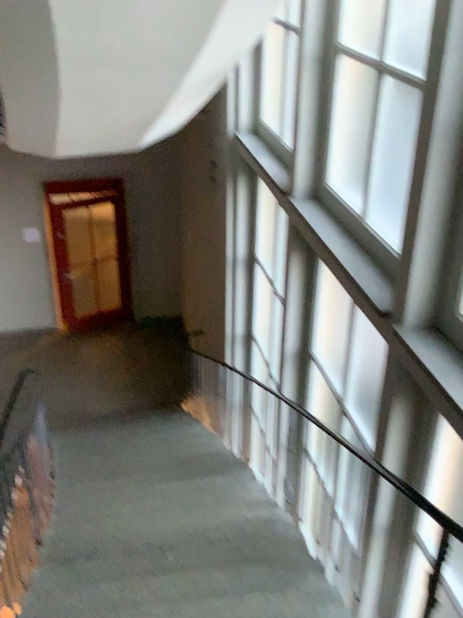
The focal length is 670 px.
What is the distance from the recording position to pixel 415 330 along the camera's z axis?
3.01 m

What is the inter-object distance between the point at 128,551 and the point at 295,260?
2232 mm

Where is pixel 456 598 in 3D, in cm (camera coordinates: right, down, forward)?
(102, 131, 316)

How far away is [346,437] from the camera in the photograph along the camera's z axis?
4.61 m

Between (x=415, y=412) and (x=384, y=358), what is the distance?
0.30 meters

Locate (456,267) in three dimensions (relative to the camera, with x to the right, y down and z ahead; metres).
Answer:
(0.92, -0.17, 2.77)

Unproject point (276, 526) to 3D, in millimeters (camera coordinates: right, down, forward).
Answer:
(301, 1444, 4581)

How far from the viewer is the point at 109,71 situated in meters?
3.61

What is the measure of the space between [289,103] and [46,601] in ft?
10.6

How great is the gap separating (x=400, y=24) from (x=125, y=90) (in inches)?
65.8

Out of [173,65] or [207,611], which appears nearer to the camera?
[207,611]

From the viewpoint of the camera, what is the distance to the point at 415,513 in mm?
2829

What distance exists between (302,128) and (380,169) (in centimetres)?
81

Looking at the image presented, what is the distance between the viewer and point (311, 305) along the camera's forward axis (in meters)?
4.86

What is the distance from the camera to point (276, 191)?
4.80 m

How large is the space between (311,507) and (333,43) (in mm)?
2913

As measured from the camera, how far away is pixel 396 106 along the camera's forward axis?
3320 mm

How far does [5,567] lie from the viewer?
9.72ft

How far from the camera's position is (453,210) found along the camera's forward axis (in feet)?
8.86
